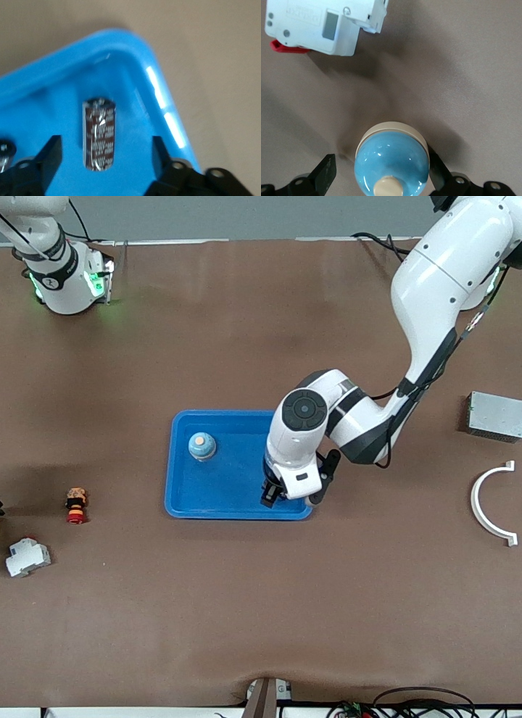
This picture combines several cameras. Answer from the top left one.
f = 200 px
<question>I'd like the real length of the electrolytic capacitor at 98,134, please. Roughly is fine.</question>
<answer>7 cm</answer>
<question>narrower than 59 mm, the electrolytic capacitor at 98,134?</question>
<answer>Yes</answer>
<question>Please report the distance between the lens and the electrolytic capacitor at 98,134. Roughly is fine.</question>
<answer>18 cm</answer>
